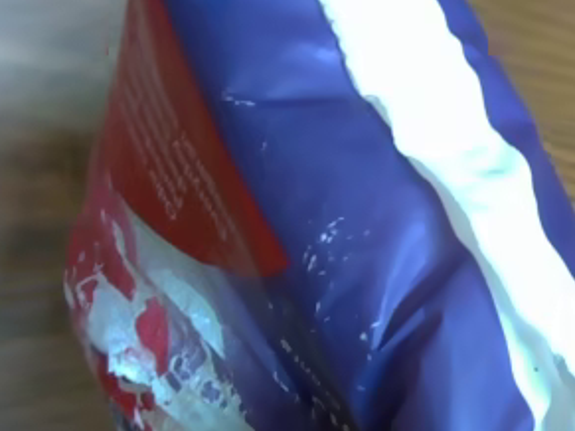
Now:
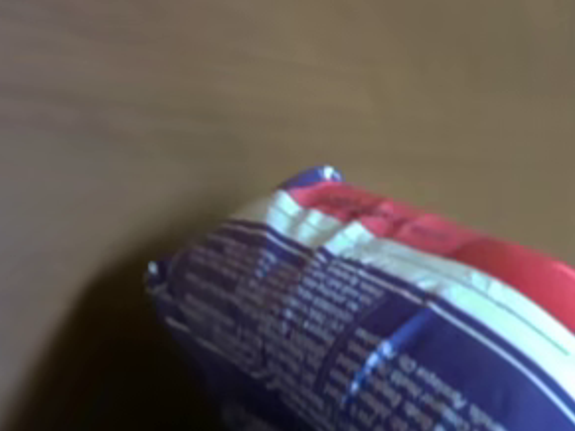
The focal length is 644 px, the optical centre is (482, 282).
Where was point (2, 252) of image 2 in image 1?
out of view
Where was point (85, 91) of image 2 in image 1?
out of view
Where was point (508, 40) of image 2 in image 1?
out of view
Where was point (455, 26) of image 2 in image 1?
out of view
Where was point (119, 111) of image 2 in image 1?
out of view
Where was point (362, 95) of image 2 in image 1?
out of view
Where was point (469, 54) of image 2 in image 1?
out of view
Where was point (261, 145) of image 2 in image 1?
out of view
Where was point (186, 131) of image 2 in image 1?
out of view
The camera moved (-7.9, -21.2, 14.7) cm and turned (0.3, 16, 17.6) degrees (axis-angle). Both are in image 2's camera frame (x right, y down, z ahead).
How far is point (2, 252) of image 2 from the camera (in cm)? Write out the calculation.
In image 1: out of view, so can't triangulate
Estimated depth ≈ 11.8 cm
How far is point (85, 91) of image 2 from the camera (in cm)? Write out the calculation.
In image 1: out of view, so can't triangulate
Estimated depth ≈ 13.6 cm
